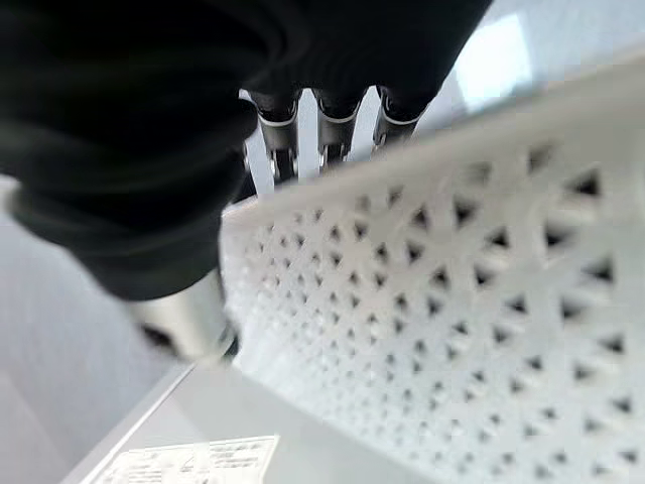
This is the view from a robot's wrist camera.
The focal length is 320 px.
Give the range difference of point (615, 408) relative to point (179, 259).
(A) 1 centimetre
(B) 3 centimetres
(B) 3 centimetres
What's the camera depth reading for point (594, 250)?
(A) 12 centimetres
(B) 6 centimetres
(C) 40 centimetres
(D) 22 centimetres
(B) 6 centimetres
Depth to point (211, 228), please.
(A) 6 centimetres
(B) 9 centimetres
(A) 6 centimetres
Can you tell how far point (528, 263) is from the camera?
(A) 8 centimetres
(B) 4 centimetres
(A) 8 centimetres
